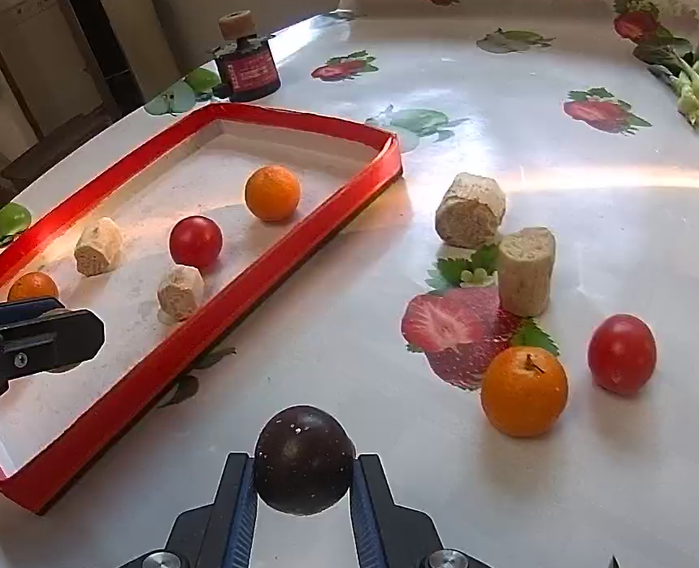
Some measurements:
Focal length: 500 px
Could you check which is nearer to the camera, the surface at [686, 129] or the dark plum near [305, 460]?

dark plum near [305, 460]

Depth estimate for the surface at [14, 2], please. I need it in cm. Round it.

153

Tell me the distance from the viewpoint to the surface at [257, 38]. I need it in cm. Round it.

46

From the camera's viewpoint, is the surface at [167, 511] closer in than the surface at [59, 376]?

yes

